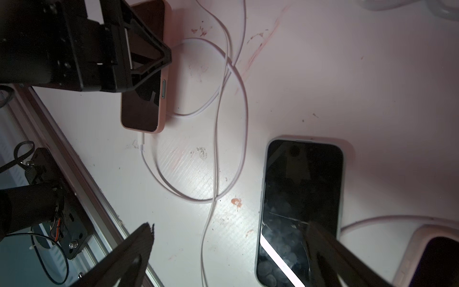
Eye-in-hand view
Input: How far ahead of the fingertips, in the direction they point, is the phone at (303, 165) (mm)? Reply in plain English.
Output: The phone at (303, 165) lies ahead of the gripper tips, along the gripper axis, by 72 mm.
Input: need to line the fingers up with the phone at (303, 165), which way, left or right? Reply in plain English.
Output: To grasp the phone at (303, 165), the jaws have to slide right.
